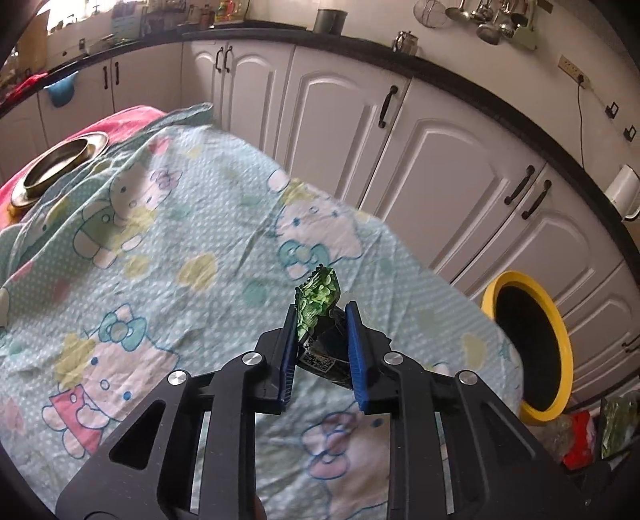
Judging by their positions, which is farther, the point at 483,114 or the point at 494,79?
the point at 494,79

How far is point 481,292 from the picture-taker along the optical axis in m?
0.660

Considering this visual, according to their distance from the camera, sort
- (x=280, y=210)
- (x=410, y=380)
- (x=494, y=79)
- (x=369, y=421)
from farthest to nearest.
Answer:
(x=494, y=79) > (x=280, y=210) > (x=369, y=421) > (x=410, y=380)

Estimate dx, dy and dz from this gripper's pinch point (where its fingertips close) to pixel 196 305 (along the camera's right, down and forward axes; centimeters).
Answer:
(-8.2, -0.1, 1.8)

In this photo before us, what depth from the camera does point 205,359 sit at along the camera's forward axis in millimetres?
128

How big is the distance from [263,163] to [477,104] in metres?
0.510

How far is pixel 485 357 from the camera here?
6.74 inches

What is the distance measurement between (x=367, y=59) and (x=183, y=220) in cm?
62.2

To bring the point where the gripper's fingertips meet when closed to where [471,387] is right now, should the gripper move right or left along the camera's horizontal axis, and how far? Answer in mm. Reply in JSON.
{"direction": "right", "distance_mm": 48}

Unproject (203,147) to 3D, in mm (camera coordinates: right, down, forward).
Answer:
(-142, -132, 258)

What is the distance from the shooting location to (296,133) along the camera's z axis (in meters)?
0.787

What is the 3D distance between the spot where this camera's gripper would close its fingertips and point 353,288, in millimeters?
65

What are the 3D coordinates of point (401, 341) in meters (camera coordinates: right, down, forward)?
(0.062, 0.064, 0.169)

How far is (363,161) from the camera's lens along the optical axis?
2.284 feet

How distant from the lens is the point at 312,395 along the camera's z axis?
130 mm

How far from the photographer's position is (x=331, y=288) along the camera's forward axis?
11.8cm

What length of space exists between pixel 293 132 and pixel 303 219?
702 millimetres

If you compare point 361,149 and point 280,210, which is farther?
point 361,149

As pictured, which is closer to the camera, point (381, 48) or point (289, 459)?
point (289, 459)

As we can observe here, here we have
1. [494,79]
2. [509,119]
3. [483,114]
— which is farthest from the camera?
[494,79]

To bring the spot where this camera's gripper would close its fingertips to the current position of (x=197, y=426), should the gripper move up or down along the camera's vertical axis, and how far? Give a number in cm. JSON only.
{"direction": "down", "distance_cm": 1.9}

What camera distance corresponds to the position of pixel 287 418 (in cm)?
11.8

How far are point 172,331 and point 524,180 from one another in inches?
26.77

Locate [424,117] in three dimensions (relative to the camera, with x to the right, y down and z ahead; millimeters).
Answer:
(265, -347, 511)

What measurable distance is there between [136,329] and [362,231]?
0.669 ft

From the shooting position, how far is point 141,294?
0.457 feet

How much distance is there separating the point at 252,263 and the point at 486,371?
0.717 ft
